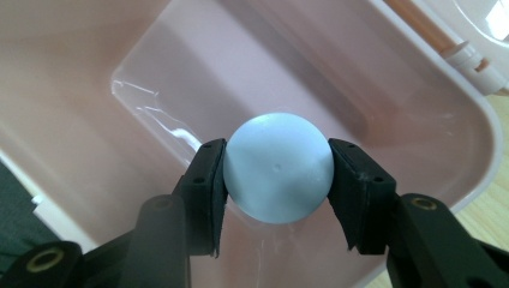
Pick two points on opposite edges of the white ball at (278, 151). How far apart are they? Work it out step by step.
Real size ≈ 3.8 cm
Edges: (278, 113), (278, 223)
Size in pixels = 223 - 113 = 110 px
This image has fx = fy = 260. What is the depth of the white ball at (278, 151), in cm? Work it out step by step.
Distance from the camera = focal length * real size / size in pixels = 260 * 3.8 / 110 = 9.0 cm
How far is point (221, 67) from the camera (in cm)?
22.5
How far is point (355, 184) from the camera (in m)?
0.077
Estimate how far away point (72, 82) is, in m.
0.198
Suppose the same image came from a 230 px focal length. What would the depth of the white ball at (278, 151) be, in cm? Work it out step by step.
Distance from the camera = focal length * real size / size in pixels = 230 * 3.8 / 110 = 7.9 cm
